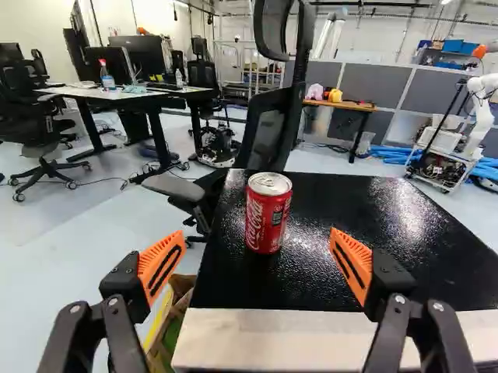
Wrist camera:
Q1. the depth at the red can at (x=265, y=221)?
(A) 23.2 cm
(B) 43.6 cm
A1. A

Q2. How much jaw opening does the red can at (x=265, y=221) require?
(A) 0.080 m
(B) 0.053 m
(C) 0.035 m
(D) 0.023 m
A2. B

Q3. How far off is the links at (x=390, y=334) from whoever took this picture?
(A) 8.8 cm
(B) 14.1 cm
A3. A

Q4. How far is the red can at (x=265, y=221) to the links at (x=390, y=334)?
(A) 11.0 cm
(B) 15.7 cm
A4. B

